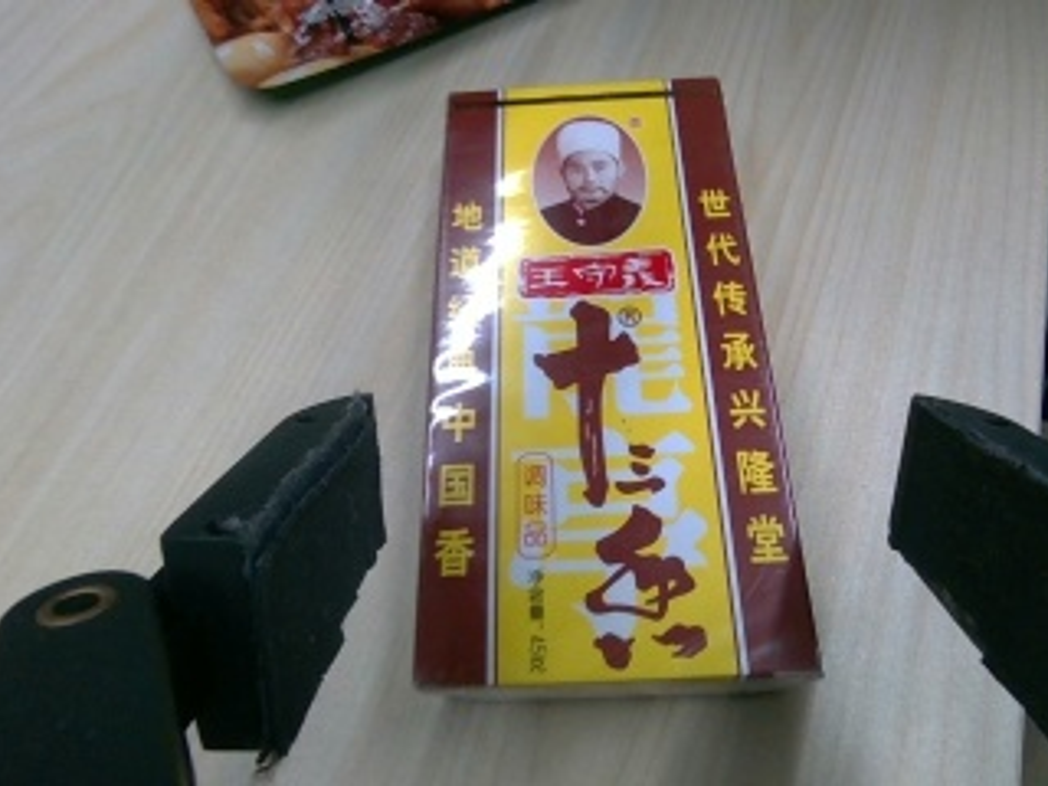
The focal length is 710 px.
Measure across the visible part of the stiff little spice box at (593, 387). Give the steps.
Physical span ≈ 5.6 cm
Opposite edges: (434, 395), (771, 380)
Span in the image = √((771 − 434)² + (395 − 380)²) = 337 px
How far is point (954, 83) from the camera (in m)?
0.181
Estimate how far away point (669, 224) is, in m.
0.133
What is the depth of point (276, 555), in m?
0.066
